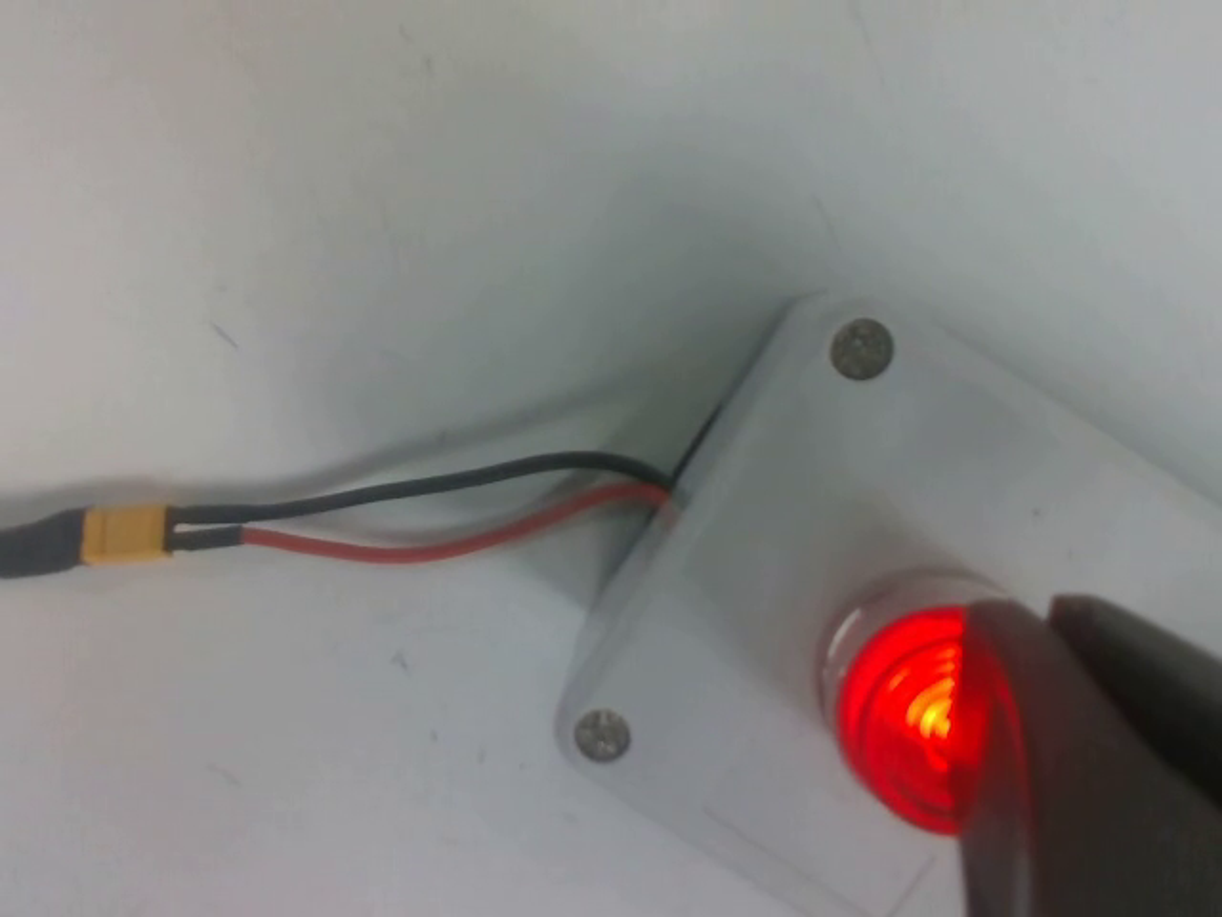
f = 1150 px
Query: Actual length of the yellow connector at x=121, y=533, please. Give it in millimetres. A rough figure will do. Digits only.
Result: 16
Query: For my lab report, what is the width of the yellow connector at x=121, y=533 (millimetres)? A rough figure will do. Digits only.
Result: 11
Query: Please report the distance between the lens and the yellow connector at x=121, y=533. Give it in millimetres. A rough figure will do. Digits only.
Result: 223
